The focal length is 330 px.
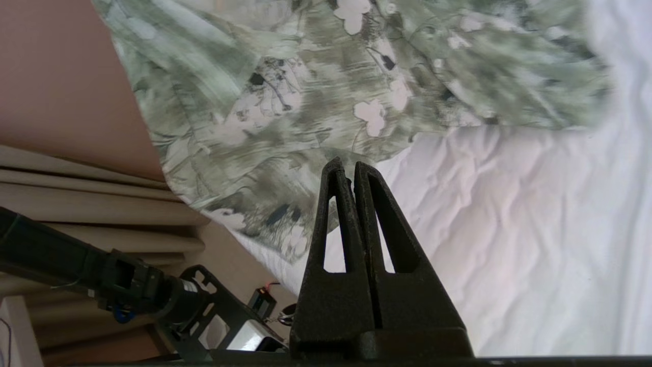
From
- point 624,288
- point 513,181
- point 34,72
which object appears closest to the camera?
point 624,288

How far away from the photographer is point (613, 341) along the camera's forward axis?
15.46 inches

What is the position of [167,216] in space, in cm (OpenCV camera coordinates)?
(-85.7, 17.8, 175.5)

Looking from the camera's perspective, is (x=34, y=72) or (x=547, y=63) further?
(x=34, y=72)

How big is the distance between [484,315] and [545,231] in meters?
0.151

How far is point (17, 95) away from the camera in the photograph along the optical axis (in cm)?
121.7

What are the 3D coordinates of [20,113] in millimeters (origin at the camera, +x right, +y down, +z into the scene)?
(-1184, -270, 1249)

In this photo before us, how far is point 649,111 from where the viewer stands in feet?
1.347

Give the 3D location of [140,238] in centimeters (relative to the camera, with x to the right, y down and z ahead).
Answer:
(-94.6, 27.7, 165.3)

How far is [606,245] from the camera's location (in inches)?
16.20

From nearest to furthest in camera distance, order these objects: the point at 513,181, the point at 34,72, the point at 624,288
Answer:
the point at 624,288, the point at 513,181, the point at 34,72

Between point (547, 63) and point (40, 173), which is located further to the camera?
point (40, 173)

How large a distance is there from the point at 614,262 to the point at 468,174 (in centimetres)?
21.5

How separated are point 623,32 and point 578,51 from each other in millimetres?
67

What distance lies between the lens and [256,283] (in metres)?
1.592

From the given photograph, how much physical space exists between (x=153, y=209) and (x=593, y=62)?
1.797 metres

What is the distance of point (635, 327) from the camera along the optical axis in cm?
38.4

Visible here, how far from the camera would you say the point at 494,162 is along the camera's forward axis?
0.512 metres

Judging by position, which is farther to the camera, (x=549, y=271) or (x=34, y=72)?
(x=34, y=72)

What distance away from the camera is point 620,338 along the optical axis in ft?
1.277

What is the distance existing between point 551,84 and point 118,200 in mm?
1734

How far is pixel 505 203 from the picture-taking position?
0.491m

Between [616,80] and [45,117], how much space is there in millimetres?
1768
